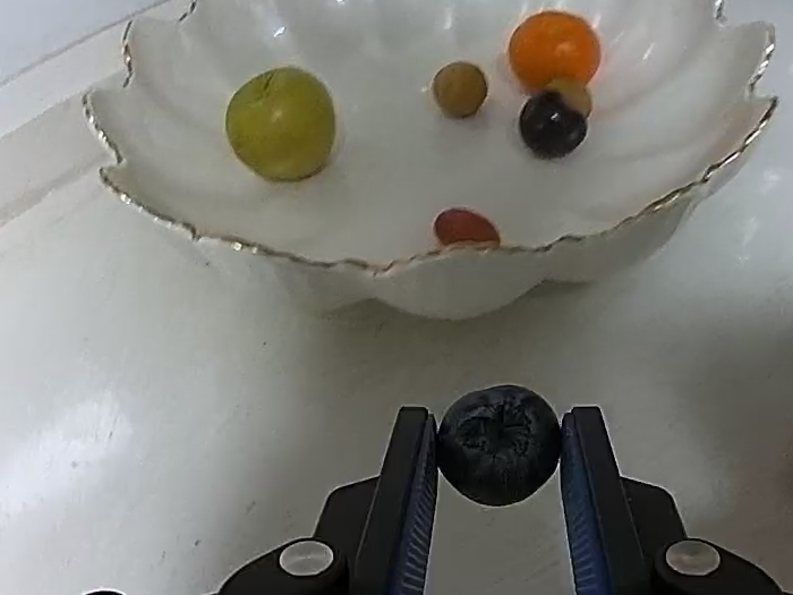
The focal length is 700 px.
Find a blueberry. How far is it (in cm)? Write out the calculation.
Position in the image: (499, 444)
Opposite edges: (454, 487), (543, 398)
Size in the image = √((543 - 454)² + (487 - 398)²) = 126 px
Physical size ≈ 2.2 cm
Depth = focal length × physical size / size in the image = 700 × 2.2 / 126 = 12.2 cm
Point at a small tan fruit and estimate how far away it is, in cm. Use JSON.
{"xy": [459, 88], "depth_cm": 31.7}
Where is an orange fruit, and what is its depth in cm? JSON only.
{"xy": [554, 49], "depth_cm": 32.1}
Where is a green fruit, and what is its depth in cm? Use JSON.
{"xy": [281, 122], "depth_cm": 27.1}
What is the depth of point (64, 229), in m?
0.293
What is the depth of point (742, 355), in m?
0.237
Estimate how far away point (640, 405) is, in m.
0.224
